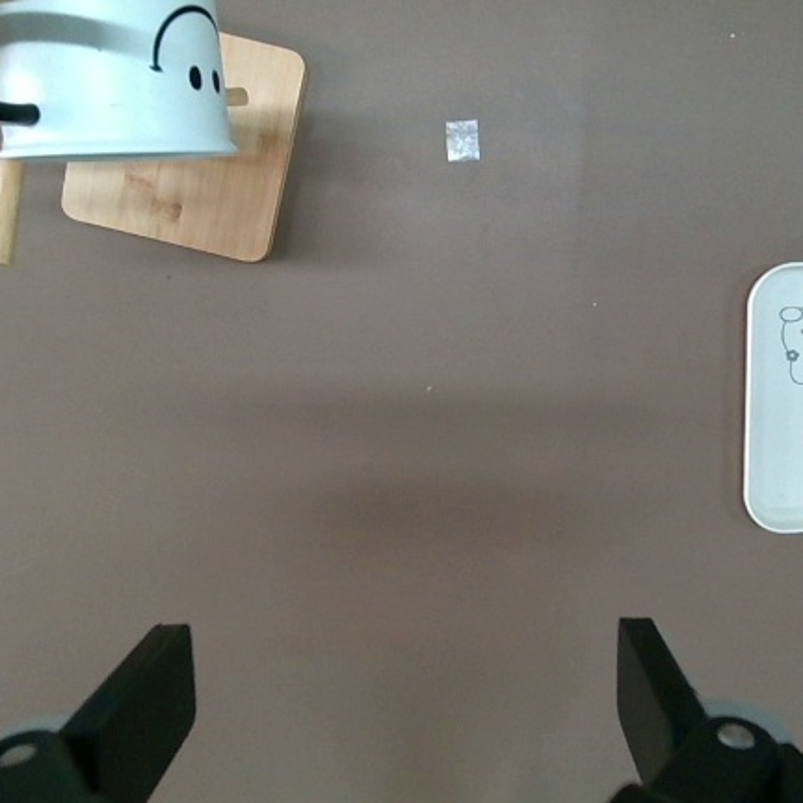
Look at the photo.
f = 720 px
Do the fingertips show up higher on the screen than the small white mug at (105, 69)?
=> No.
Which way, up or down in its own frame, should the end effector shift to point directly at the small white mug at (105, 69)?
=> It's up.
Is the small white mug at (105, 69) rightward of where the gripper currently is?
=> No
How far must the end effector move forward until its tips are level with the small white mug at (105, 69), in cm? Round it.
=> It's 10 cm.
